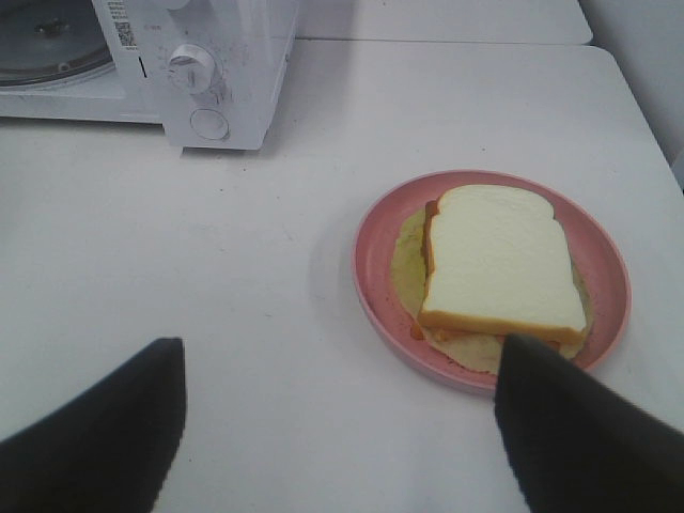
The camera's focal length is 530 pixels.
What's the distance from my viewpoint to the pink plate @ (374, 258)?
A. 781mm B. 447mm

B

What's the distance from my viewpoint to the sandwich @ (494, 262)?
A. 1222mm B. 839mm C. 576mm D. 395mm

D

What depth does the camera see the spot at pixel (236, 177) at?
A. 527mm B. 903mm

A

depth of the spot at pixel (57, 193)
A. 515mm B. 311mm

A

what's the real distance the pink plate @ (374, 258) to the sandwich @ (494, 262)
A. 62mm B. 257mm C. 160mm D. 100mm

D

Tell which is farther away: the spot at pixel (313, 53) or the spot at pixel (495, 358).
A. the spot at pixel (495, 358) B. the spot at pixel (313, 53)

B

how far away is the spot at pixel (27, 319) from the camera in this shot
A. 422mm B. 916mm C. 195mm

A

